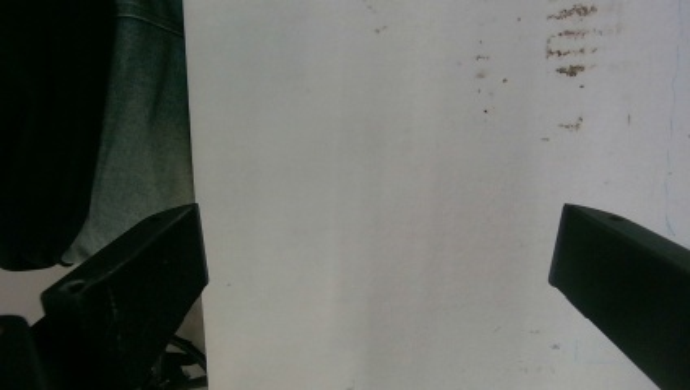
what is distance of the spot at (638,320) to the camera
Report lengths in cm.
approx. 7.2 centimeters

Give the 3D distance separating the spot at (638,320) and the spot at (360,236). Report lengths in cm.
approx. 16.5 centimeters

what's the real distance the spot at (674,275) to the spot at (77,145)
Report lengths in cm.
approx. 37.5 centimeters

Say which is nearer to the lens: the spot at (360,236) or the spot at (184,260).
the spot at (184,260)

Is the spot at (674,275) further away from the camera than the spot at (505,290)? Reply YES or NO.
NO

